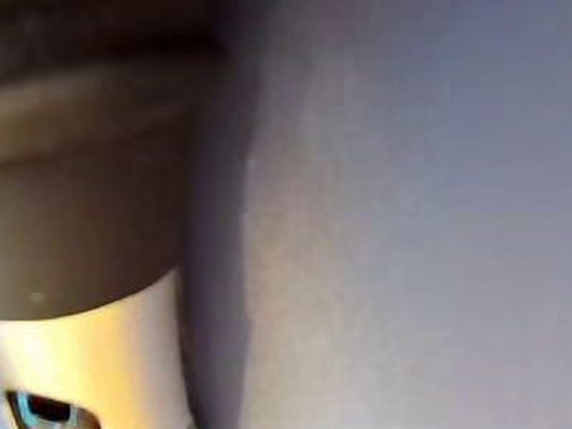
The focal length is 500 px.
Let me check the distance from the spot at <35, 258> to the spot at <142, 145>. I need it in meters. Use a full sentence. Going straight from the spot at <35, 258> to the spot at <142, 145> covers 0.026m.
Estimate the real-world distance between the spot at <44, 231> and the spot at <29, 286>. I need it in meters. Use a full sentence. In the real scene, the spot at <44, 231> and the spot at <29, 286> are separated by 0.010m, point to point.
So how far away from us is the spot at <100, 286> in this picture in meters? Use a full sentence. Measured from the camera, the spot at <100, 286> is 0.082m away.
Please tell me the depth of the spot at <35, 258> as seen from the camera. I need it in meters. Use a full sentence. Measured from the camera, the spot at <35, 258> is 0.079m away.
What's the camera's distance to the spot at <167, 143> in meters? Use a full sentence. The z-distance from the camera to the spot at <167, 143> is 0.084m.
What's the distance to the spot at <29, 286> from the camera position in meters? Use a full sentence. The scene depth at the spot at <29, 286> is 0.080m.
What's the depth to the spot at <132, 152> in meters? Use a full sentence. Seen from the camera, the spot at <132, 152> lies at a depth of 0.079m.
